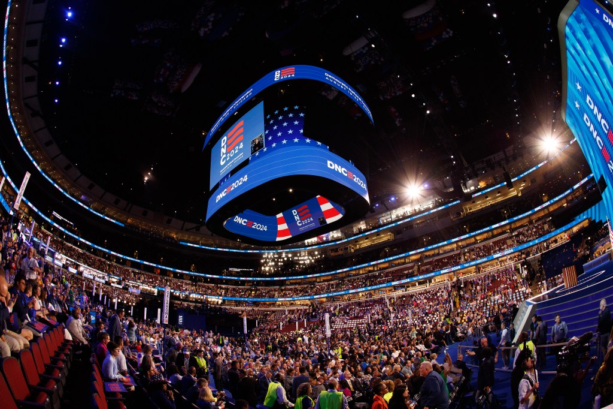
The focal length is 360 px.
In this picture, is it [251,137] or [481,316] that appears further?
[481,316]

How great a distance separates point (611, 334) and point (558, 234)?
28.1 m

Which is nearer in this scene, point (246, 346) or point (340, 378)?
point (340, 378)

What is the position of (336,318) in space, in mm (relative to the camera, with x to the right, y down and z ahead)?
(2993, 11292, 35156)

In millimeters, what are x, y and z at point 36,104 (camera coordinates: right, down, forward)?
(-15856, -5896, 20875)

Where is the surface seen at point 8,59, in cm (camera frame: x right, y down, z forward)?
(-1413, -685, 1681)

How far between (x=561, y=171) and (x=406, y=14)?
83.9 feet

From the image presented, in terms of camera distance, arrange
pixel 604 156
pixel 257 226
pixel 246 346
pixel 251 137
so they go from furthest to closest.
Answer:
pixel 246 346 > pixel 257 226 > pixel 251 137 > pixel 604 156

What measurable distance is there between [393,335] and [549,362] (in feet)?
42.7

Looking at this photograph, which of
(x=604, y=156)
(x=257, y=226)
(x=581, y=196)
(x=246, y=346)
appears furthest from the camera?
(x=581, y=196)

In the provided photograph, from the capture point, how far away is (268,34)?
42.1ft

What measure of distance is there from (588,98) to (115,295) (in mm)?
33486

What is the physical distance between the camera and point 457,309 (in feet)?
82.8

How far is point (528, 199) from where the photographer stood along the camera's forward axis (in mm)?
33188

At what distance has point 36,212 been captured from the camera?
2753 centimetres

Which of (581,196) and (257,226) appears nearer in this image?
(257,226)

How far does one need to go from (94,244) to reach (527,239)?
3886 centimetres

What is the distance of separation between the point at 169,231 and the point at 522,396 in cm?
4169

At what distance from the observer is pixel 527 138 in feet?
103

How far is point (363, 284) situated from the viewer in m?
40.2

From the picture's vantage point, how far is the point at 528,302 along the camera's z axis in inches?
497

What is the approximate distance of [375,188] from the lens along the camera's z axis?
30.9 m

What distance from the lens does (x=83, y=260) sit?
30.8 metres
